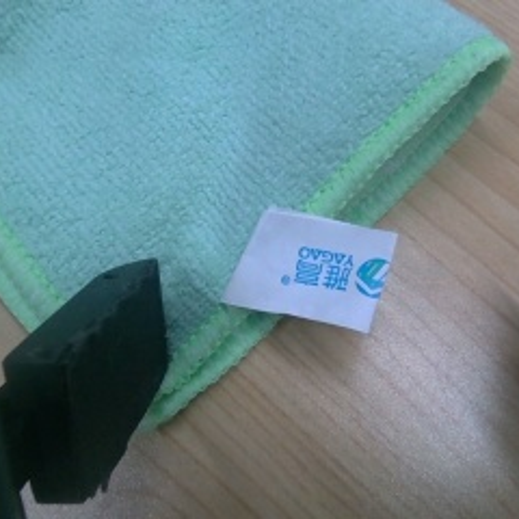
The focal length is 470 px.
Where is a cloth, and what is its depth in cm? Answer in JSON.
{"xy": [100, 128], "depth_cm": 10.2}
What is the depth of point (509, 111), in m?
0.13
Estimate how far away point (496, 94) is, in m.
0.13
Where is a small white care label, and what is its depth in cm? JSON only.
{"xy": [310, 273], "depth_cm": 9.4}
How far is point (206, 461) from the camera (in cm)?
9.7
